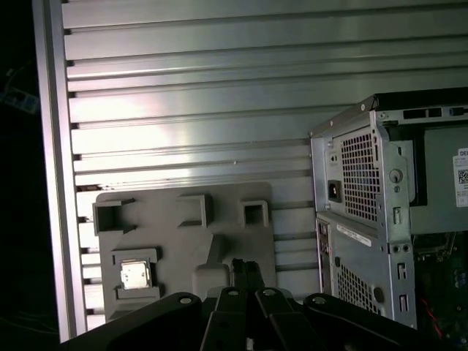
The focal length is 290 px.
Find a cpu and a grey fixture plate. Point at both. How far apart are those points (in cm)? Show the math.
Cpu: at (135, 274), depth: about 34.9 cm
Grey fixture plate: at (183, 245), depth: about 36.1 cm
Offset in the image plane: about 6.6 cm
Depth offset = 36.1 - 34.9 = 1.2 cm
Total distance = sqrt(offset in the image plane^2 + depth offset^2) = sqrt(6.6^2 + 1.2^2) = 6.7 cm
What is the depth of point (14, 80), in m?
1.197
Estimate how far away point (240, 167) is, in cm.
36.6
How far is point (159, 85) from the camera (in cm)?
36.3
